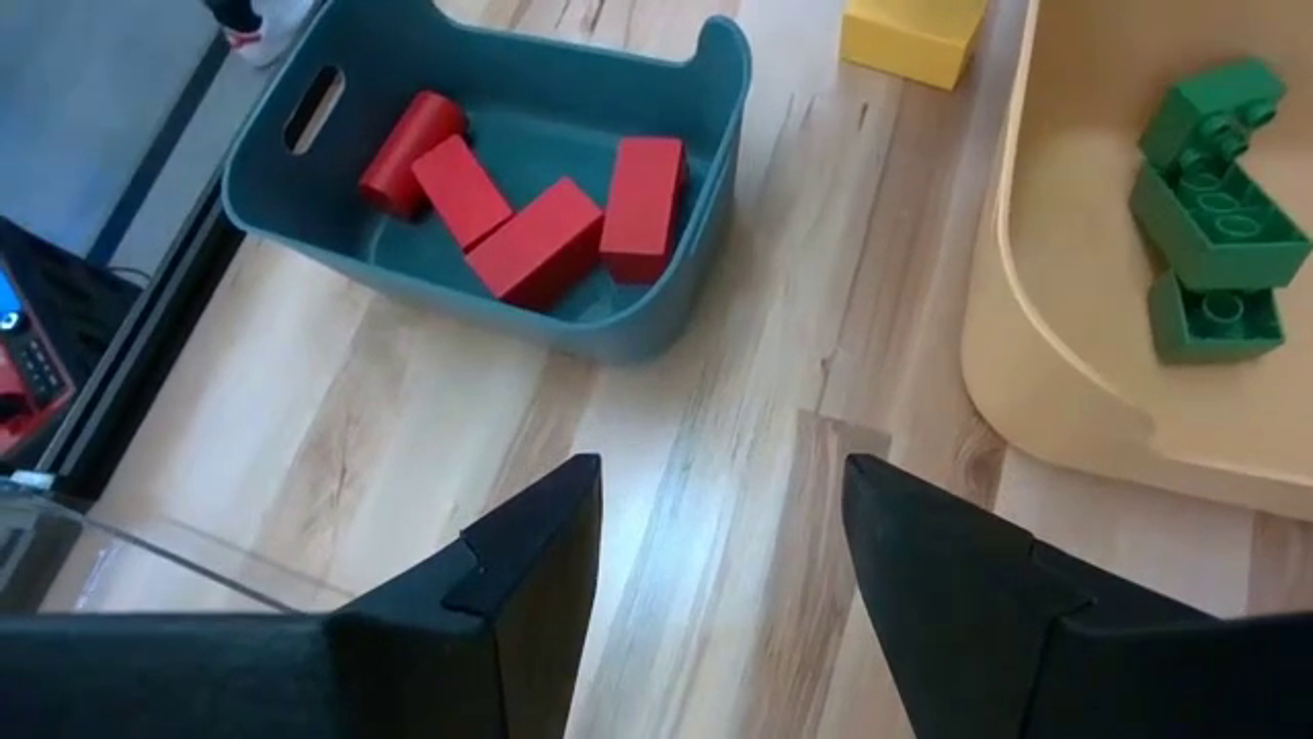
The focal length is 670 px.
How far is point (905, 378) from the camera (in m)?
0.283
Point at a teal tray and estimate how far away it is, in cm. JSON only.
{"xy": [554, 95], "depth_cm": 33.7}
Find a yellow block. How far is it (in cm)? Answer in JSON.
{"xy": [909, 37], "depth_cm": 31.0}
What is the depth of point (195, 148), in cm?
152.7
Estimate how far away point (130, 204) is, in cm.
150.2
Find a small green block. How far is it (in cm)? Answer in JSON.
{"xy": [1234, 247], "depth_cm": 22.9}
